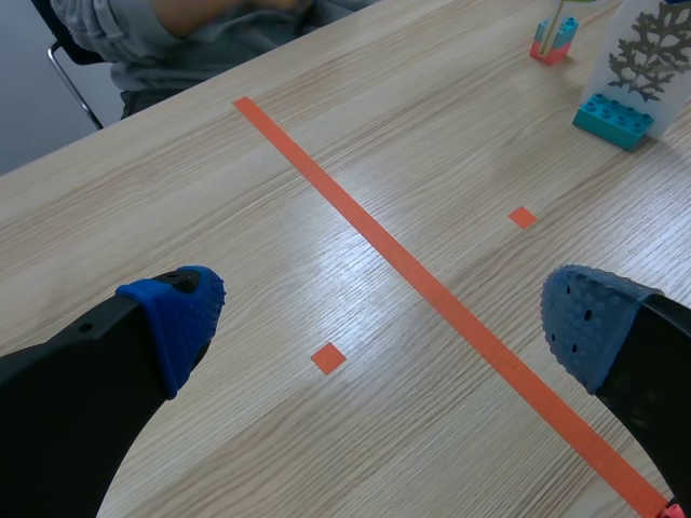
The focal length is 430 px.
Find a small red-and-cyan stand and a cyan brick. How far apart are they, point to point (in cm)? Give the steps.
Small red-and-cyan stand: at (554, 38), depth ≈ 48.6 cm
Cyan brick: at (613, 119), depth ≈ 41.8 cm
Difference across the image ≈ 12.0 cm
Depth difference = 48.6 - 41.8 = 6.8 cm
Distance = sqrt(difference across the image^2 + depth difference^2) = sqrt(12.0^2 + 6.8^2) = 13.8 cm
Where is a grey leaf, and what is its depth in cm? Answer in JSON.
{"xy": [639, 59], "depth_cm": 38.7}
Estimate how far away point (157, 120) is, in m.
0.50
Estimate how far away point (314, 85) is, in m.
0.51
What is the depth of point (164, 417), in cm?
30.9
